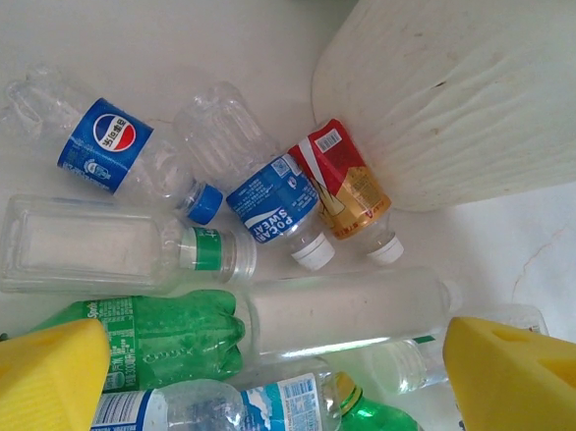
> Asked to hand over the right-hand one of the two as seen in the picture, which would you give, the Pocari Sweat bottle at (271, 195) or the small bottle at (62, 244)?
the Pocari Sweat bottle
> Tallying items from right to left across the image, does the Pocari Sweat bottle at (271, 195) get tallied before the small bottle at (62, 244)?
yes
